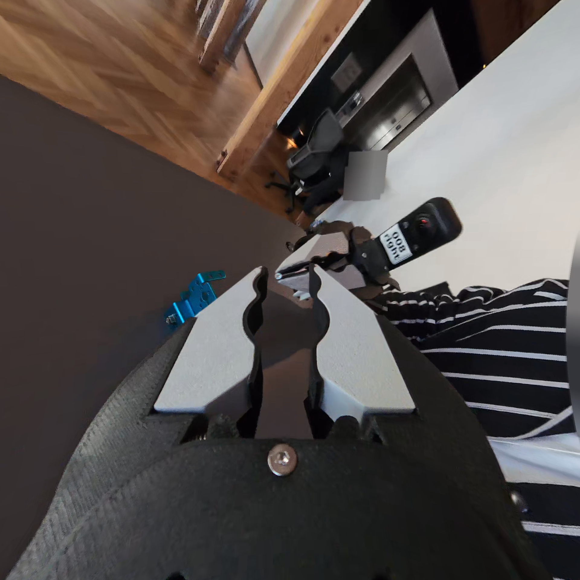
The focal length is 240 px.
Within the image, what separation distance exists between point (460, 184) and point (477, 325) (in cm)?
223.5

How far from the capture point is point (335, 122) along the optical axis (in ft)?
8.282

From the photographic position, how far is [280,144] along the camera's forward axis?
4.223 meters

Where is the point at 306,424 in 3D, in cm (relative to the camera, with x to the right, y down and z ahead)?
(1.9, 15.0, 27.2)

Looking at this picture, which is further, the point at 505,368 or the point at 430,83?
the point at 430,83

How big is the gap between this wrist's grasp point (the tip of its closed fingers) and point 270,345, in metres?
0.163

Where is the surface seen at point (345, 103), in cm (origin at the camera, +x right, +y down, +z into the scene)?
(96.1, -321.5, 419.4)

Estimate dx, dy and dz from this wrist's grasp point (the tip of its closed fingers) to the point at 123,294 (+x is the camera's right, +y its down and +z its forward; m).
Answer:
(-0.142, 0.019, 0.055)

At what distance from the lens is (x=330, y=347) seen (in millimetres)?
81

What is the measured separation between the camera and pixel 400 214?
97.96 inches

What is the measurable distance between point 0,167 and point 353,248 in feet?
1.018

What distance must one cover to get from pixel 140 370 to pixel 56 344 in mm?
144

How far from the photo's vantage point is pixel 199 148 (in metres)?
2.360

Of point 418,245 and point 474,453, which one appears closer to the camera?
point 474,453

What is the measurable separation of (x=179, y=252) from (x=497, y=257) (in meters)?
2.134

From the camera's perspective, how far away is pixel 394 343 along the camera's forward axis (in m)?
0.082

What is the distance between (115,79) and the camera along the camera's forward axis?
79.13 inches

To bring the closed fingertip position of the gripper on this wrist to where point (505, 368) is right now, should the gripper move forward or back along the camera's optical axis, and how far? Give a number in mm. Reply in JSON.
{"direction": "forward", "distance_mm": 151}

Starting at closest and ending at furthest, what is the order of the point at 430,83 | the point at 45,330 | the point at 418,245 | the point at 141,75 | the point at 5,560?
the point at 5,560 → the point at 45,330 → the point at 418,245 → the point at 141,75 → the point at 430,83

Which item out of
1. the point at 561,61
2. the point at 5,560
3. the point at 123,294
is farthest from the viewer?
the point at 561,61

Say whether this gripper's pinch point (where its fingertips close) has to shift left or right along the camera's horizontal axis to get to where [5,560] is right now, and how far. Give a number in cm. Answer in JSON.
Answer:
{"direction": "left", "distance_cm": 13.3}

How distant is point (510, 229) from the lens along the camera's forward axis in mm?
1684

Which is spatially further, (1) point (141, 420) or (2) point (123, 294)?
(2) point (123, 294)

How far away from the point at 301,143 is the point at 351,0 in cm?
322.5

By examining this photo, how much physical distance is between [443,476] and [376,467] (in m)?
0.015

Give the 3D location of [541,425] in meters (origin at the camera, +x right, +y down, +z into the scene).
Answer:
(0.265, 0.143, 0.257)

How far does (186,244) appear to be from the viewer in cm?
28.2
